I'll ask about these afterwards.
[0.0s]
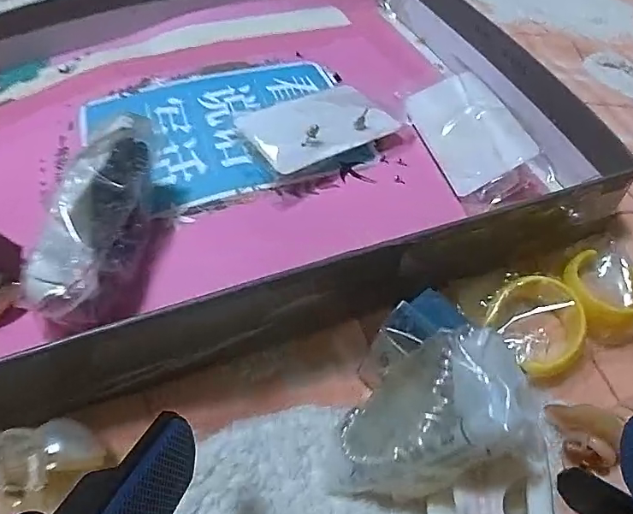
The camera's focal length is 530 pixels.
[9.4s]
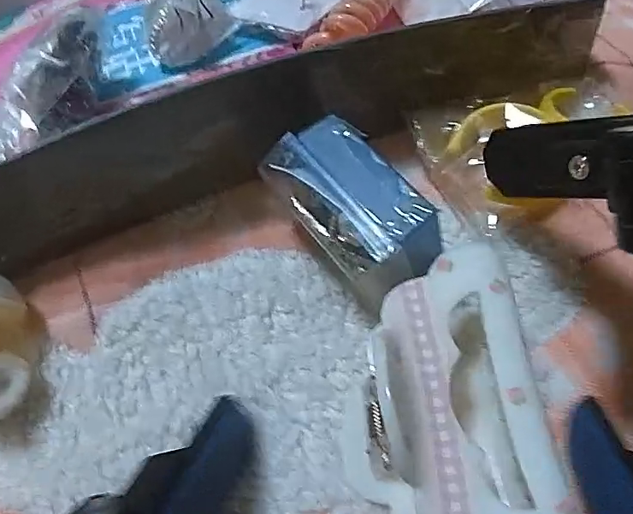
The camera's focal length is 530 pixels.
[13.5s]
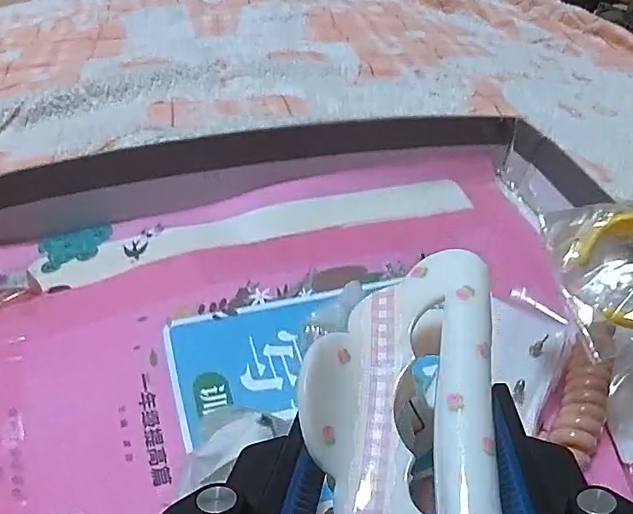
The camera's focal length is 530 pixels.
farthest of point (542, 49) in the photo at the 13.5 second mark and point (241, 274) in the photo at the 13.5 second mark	point (542, 49) in the photo at the 13.5 second mark
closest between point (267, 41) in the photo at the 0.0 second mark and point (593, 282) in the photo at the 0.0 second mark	point (593, 282) in the photo at the 0.0 second mark
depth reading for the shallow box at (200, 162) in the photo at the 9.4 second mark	14.2 cm
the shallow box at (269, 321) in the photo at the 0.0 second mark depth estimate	15.0 cm
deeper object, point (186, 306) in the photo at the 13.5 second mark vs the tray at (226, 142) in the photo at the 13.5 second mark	the tray at (226, 142) in the photo at the 13.5 second mark
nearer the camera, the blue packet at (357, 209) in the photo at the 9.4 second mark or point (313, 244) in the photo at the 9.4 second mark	the blue packet at (357, 209) in the photo at the 9.4 second mark
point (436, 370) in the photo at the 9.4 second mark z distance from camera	9.9 cm
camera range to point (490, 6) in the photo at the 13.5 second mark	57.0 cm
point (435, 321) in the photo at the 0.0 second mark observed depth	14.6 cm
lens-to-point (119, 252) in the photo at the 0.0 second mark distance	16.2 cm
